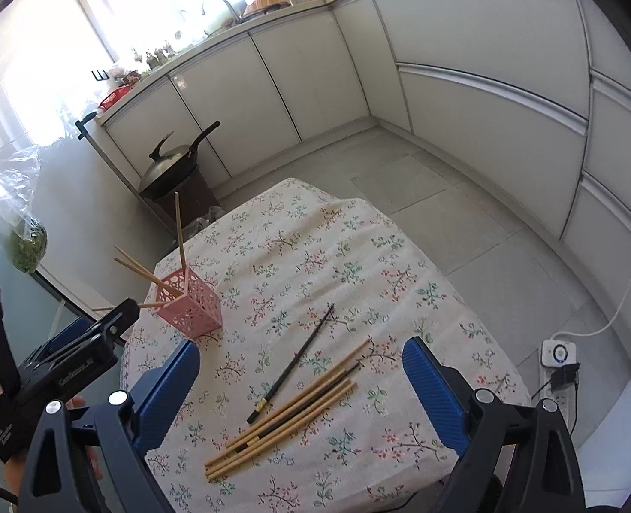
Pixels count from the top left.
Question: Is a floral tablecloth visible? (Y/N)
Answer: Y

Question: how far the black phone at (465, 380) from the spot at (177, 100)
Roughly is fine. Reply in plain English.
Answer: I don't see a black phone.

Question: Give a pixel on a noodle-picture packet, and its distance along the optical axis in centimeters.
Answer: I'd need a view that shows the noodle-picture packet, and this one doesn't.

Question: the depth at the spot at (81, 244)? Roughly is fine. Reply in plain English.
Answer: The spot at (81, 244) appears at a camera distance of 59 centimeters.

